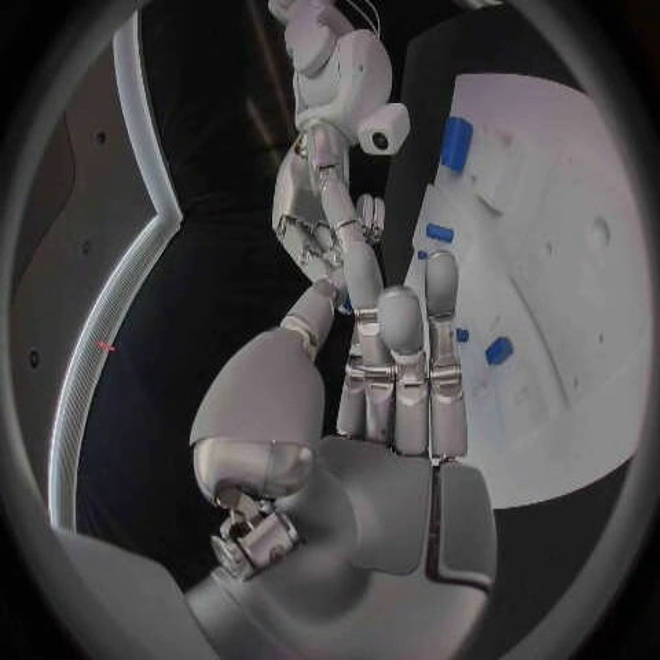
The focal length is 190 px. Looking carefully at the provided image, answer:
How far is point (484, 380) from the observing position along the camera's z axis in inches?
6.59

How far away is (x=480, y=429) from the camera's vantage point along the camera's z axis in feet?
0.54

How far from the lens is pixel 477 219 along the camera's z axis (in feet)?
0.59

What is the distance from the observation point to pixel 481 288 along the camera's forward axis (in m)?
0.18

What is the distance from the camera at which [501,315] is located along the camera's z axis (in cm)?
14.8

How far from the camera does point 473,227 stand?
19.0 cm

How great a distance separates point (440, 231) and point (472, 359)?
0.14 m

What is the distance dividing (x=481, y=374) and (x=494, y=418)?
0.143 ft

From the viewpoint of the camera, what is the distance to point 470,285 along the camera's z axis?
201 mm

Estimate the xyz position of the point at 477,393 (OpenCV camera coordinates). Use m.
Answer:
(0.171, 0.059, 0.176)

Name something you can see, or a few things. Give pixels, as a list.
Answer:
- board [578, 316]

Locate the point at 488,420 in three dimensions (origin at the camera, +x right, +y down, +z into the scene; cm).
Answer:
(17.1, 7.8, 15.3)

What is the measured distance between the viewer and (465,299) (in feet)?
0.70
